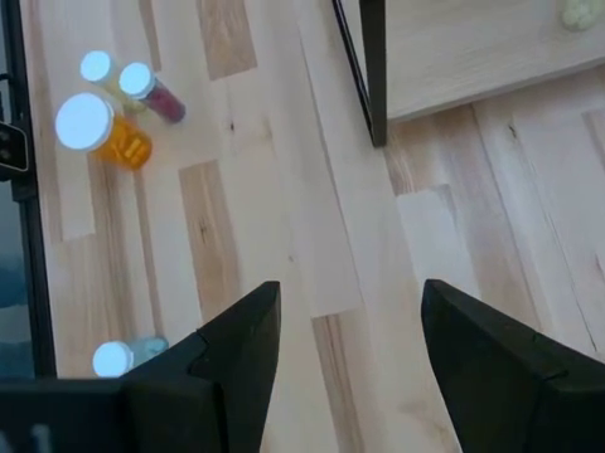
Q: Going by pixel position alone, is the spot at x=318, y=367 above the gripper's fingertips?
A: no
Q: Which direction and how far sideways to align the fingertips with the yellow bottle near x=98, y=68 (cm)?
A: left: 18.3
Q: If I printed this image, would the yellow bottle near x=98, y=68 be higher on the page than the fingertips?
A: yes
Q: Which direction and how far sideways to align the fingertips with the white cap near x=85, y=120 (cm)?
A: left: 18.8
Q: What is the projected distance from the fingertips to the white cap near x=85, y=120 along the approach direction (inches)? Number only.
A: 8.7
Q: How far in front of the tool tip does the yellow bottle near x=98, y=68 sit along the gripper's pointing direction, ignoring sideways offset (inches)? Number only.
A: 9.7
